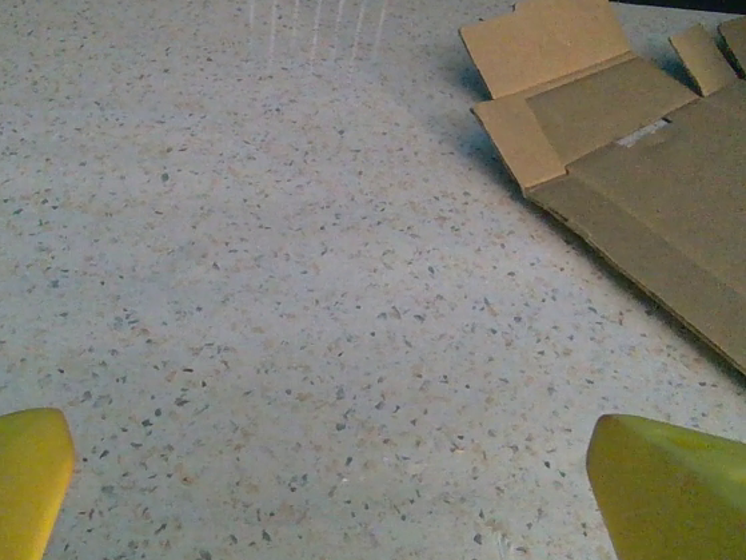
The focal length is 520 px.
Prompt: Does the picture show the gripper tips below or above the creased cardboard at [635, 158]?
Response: below

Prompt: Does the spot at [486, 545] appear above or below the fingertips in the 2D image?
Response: below

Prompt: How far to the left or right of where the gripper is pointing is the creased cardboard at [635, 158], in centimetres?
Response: right: 17.4 centimetres

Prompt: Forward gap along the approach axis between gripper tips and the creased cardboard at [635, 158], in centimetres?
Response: 22.0 centimetres

